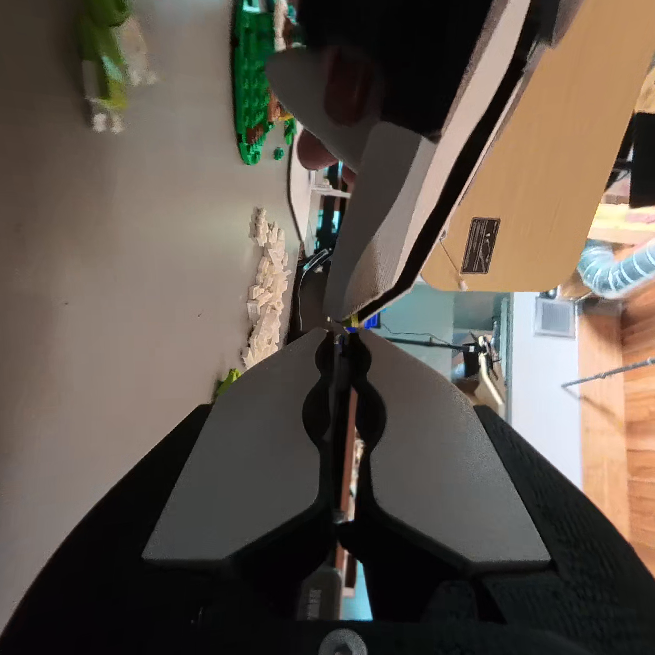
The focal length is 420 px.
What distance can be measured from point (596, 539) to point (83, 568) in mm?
79

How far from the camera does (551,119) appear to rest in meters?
0.484

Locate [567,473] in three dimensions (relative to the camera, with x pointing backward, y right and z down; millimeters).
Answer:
(-3657, 2190, 1338)

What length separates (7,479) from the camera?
0.090 meters

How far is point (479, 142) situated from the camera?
130 mm

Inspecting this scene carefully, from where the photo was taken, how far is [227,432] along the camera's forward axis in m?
0.087

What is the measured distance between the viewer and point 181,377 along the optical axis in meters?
0.183

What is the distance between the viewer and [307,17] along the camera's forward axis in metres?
0.107

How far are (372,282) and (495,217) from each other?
1.511ft

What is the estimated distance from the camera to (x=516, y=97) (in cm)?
14.6

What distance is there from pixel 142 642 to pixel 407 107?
105 millimetres

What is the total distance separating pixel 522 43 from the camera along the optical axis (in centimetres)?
12.8

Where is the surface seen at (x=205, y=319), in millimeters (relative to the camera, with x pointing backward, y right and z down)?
(-208, -58, -2)

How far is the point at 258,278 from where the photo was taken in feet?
1.021

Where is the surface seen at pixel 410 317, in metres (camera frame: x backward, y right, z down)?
(-4.149, 0.827, -0.077)
